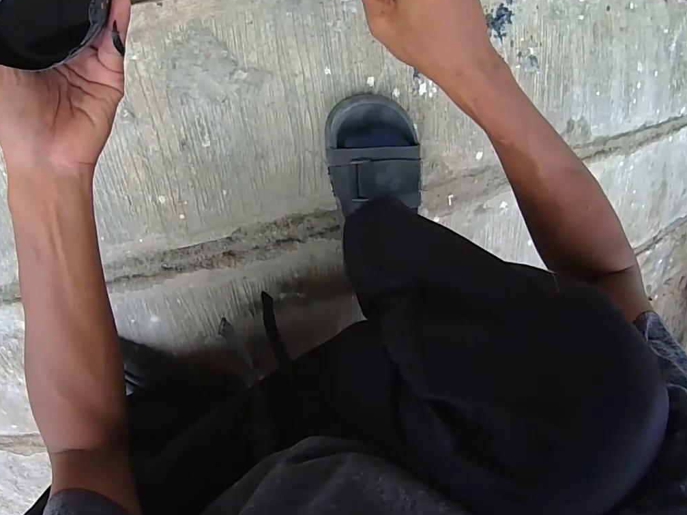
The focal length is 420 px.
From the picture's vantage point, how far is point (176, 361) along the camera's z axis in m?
0.551

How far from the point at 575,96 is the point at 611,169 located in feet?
0.688

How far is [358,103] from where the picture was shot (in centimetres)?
43.5

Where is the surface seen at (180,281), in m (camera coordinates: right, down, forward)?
(-0.205, 0.034, 0.504)

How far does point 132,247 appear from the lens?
465mm

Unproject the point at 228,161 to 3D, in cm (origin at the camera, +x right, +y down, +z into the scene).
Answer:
(-12.8, -10.7, 45.2)

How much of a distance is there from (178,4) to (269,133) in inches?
7.02

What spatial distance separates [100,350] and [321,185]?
331 millimetres

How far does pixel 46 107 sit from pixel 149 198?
0.267 meters

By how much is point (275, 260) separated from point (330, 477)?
329 mm

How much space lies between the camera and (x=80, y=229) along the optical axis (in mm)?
218

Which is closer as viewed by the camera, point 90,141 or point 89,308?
point 90,141

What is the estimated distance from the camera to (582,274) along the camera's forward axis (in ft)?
0.928

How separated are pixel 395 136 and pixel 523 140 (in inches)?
8.45

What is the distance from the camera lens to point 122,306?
0.498 meters

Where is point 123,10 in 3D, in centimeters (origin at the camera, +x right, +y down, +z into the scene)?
(-11.5, -13.1, 17.3)

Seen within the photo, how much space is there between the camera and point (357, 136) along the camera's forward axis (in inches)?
17.93

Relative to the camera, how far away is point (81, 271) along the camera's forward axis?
0.227 metres

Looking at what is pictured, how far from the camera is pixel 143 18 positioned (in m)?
0.338
